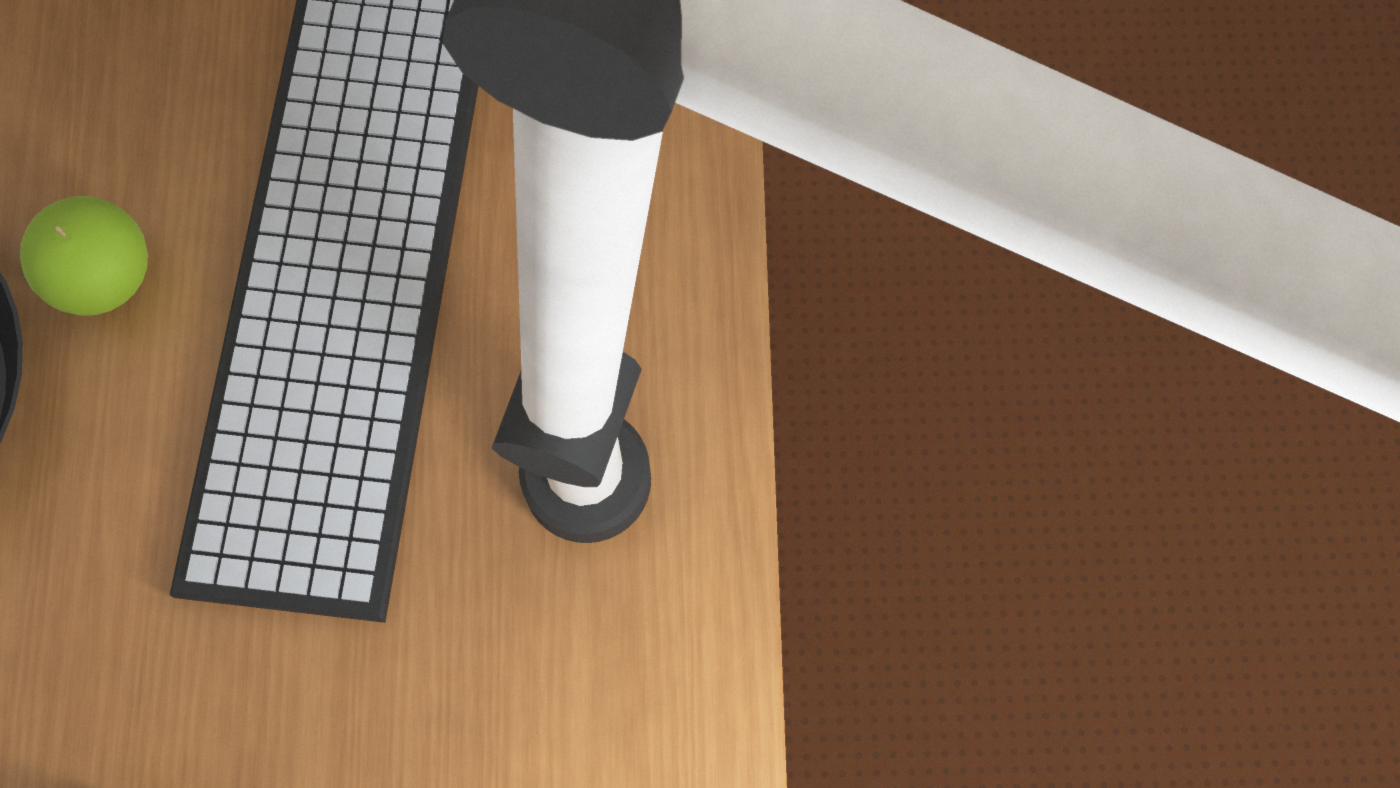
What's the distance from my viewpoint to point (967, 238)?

184.8 centimeters

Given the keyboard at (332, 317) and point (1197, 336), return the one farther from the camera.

point (1197, 336)

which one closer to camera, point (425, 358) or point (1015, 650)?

point (425, 358)

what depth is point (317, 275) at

102.0 centimeters

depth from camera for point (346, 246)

102.6 centimeters

